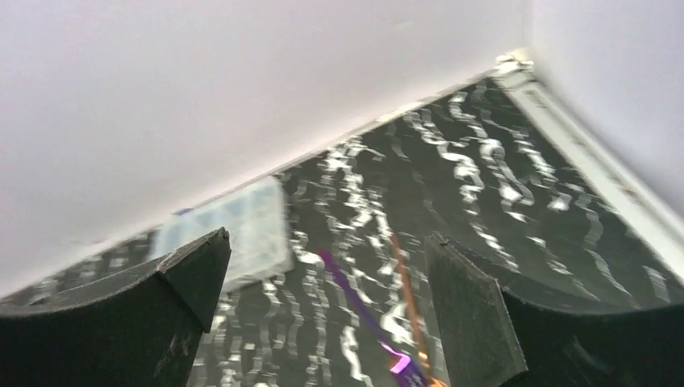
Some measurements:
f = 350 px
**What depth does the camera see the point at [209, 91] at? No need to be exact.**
It's about 47 cm away.

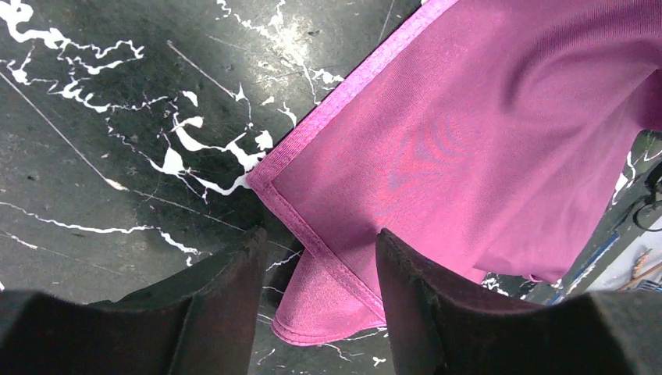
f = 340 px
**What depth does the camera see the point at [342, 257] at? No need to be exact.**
It's about 16 cm away.

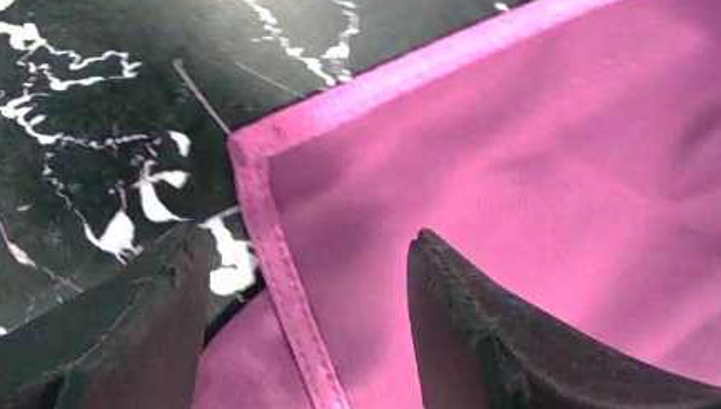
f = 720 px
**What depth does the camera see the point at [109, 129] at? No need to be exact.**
It's about 14 cm away.

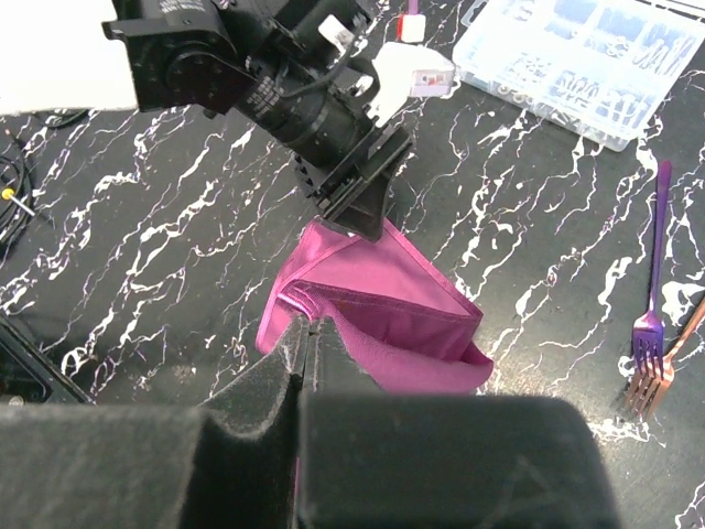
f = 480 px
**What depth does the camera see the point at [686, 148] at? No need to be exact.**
It's about 47 cm away.

